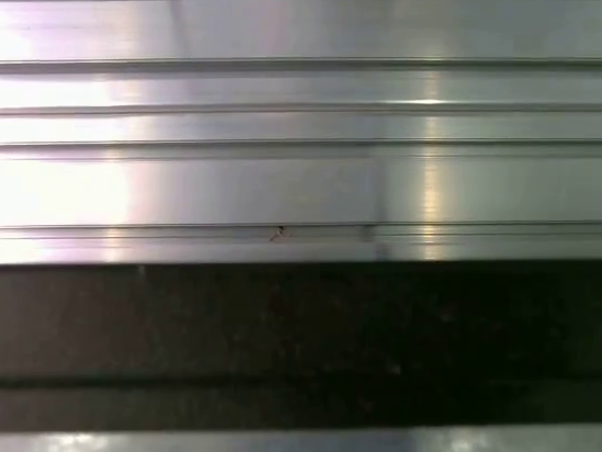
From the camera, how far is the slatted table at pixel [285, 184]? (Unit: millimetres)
Estimated at 206 mm.

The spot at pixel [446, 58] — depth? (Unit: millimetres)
The depth is 209 mm.

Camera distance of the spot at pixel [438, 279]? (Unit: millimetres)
Looks like 196 mm.

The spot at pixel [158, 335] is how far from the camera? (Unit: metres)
I'd say 0.186 m.

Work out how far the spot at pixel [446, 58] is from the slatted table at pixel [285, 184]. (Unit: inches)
They're about 3.8 in apart.

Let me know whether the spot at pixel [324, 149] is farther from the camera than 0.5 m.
no

